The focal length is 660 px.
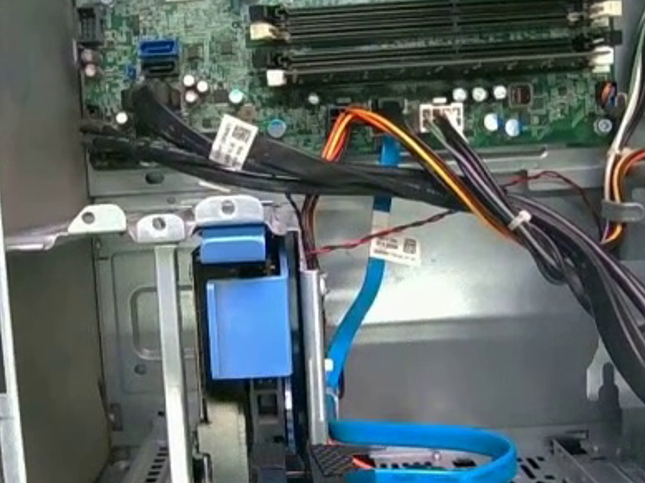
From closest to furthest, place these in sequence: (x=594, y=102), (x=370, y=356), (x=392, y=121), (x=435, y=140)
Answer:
(x=392, y=121)
(x=435, y=140)
(x=594, y=102)
(x=370, y=356)

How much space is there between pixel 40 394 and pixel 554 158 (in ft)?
0.819

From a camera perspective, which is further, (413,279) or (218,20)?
(413,279)

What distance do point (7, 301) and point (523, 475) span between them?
25.1 cm

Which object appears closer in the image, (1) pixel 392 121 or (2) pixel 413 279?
(1) pixel 392 121

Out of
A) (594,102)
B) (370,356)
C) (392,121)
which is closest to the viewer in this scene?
(392,121)

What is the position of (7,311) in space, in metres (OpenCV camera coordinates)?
(-0.079, 0.018, 0.158)

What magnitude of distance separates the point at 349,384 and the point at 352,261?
6.4 centimetres

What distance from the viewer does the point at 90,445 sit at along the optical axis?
11.19 inches

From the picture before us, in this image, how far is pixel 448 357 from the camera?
1.118 ft

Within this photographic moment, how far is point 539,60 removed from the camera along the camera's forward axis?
29.7cm

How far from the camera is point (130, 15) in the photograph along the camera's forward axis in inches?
11.60

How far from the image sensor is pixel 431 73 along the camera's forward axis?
0.298 meters

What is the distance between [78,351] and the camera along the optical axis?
280 mm

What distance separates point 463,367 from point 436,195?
116 millimetres

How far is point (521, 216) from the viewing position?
0.257 metres

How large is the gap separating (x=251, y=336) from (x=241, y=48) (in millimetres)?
172

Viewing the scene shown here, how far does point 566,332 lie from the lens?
13.49 inches

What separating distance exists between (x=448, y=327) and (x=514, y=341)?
0.111ft

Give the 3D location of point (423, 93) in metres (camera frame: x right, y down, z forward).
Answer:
(0.045, -0.067, 0.302)

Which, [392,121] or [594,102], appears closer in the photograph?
[392,121]

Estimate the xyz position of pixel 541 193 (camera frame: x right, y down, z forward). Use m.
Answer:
(0.104, -0.023, 0.326)

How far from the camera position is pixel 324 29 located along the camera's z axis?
0.964ft
